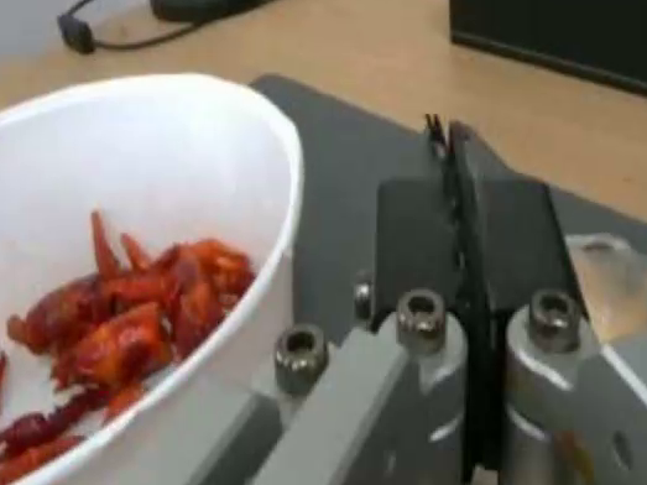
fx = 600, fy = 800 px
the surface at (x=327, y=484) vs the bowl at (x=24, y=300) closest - the surface at (x=327, y=484)
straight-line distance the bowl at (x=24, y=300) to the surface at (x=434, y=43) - 37.4 cm
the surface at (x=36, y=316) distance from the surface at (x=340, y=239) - 16.8 cm
